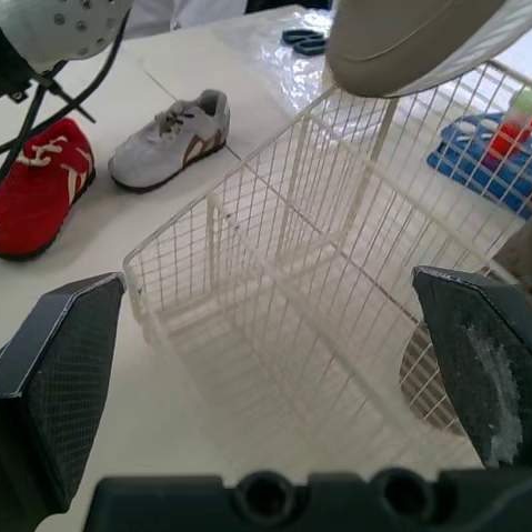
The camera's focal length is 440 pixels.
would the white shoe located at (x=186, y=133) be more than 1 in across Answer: yep
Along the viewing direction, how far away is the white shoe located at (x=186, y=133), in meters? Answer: approximately 0.47 m
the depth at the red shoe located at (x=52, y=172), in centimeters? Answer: approximately 41 cm
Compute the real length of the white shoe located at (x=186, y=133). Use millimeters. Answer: approximately 152 mm
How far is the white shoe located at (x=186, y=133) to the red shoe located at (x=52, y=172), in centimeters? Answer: approximately 14 cm
